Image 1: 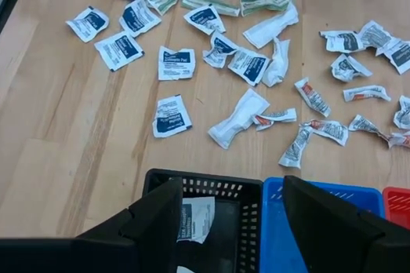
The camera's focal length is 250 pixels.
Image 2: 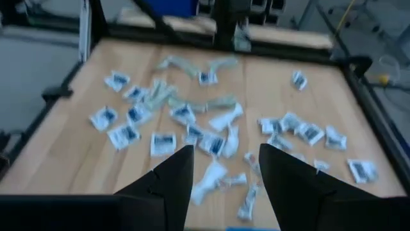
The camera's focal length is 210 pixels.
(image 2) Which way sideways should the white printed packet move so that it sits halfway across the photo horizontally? Right.
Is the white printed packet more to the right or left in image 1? Right.
